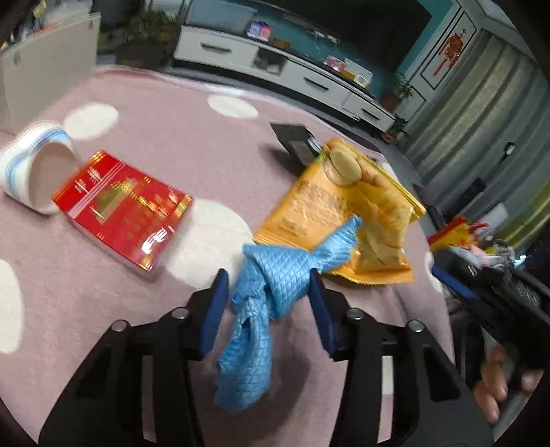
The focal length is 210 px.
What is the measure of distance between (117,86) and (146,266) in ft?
0.937

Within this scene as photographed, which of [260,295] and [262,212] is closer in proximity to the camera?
[260,295]

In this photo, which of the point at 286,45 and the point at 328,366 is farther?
the point at 286,45

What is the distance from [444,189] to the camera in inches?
63.02

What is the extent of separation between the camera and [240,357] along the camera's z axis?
0.087 m

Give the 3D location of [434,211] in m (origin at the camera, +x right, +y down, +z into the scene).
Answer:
(1.510, -0.087, 1.460)

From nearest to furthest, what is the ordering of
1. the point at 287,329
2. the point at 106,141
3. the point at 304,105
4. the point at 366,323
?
1. the point at 366,323
2. the point at 287,329
3. the point at 106,141
4. the point at 304,105

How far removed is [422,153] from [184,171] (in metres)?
2.681

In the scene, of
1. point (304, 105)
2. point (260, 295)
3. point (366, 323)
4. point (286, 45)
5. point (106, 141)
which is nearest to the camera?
point (366, 323)

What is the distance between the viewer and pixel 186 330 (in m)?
0.067

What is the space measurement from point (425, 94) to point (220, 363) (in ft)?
9.227

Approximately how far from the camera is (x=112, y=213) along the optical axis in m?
0.101

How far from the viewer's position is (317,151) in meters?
0.175

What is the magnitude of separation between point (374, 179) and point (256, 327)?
12.9 centimetres

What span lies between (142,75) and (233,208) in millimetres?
291

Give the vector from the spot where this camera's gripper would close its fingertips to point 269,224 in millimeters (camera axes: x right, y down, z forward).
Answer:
(2, -33, 25)

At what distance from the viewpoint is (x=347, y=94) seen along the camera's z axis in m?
1.474

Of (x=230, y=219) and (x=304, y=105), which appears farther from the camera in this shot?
(x=304, y=105)

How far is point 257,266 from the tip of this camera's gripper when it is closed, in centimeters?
2.2

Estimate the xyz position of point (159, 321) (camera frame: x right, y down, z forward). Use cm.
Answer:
(-4.1, 3.8, 6.6)

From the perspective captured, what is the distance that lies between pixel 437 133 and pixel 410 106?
1.454 feet

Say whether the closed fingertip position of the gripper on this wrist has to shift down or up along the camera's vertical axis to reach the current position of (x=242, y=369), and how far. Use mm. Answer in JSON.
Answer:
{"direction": "down", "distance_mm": 32}

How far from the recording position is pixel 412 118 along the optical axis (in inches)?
73.44

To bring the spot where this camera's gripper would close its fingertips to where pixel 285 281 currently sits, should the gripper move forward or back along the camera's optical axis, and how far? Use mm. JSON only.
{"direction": "back", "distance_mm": 24}

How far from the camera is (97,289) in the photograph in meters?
0.091

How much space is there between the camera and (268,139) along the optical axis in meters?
0.242

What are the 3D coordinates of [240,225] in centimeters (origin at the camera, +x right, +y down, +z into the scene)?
(-2.0, 0.3, 15.9)
